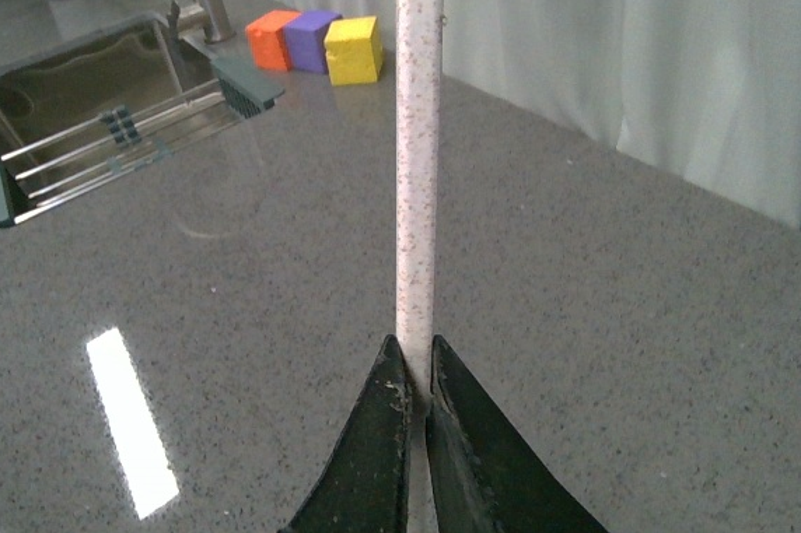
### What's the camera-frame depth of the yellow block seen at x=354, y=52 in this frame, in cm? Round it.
That's 70 cm.

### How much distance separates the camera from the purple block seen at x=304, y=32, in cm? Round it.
It's roughly 74 cm from the lens.

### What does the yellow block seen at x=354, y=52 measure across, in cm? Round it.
The yellow block seen at x=354, y=52: about 7 cm.

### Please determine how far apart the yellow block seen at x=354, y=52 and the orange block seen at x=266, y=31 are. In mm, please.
approx 151 mm

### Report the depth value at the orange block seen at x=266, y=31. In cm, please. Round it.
Roughly 77 cm.

